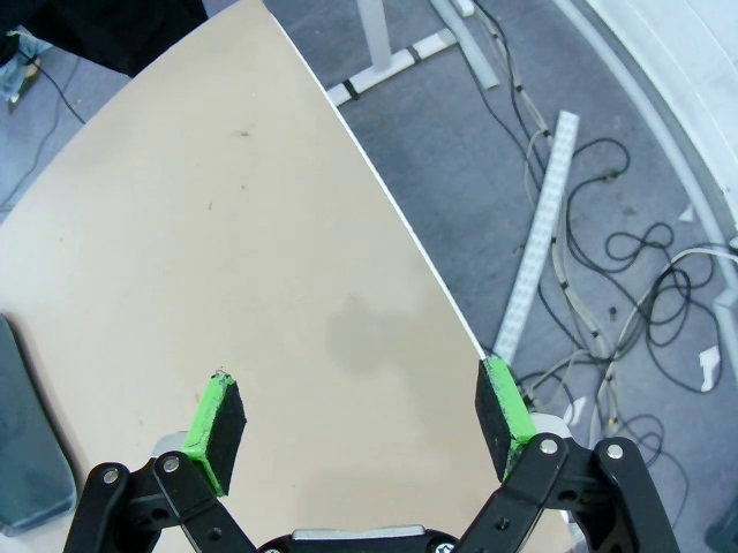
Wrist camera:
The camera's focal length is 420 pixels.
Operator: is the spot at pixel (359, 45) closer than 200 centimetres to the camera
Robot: Yes
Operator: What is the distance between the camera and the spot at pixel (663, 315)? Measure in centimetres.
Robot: 91.2 centimetres
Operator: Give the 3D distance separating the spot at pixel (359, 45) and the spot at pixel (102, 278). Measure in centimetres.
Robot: 99.7 centimetres
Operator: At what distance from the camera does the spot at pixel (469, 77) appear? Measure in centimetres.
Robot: 102.4 centimetres
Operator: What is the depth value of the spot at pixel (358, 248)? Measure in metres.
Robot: 0.316 metres
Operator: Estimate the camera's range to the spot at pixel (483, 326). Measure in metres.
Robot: 0.987 metres
